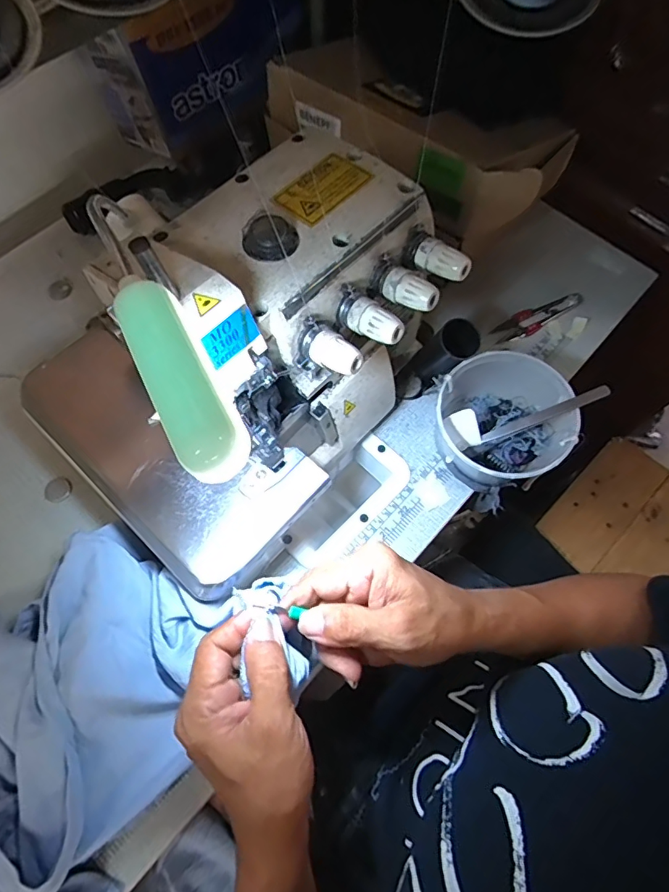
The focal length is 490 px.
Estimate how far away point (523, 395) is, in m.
0.40
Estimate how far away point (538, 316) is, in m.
0.52
